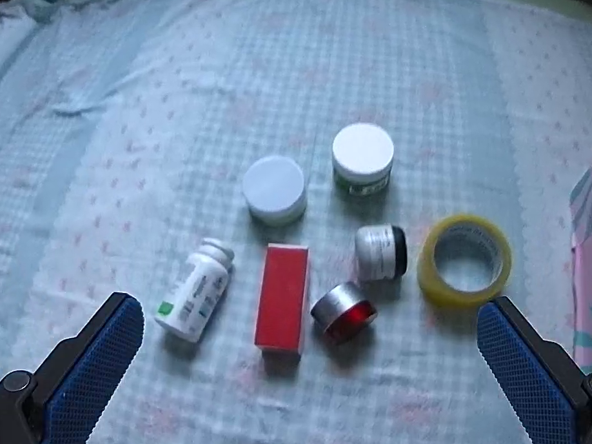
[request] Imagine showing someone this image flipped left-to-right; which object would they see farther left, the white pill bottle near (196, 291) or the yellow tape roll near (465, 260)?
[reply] The yellow tape roll.
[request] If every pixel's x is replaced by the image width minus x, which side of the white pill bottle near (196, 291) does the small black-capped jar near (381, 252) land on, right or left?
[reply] Left.
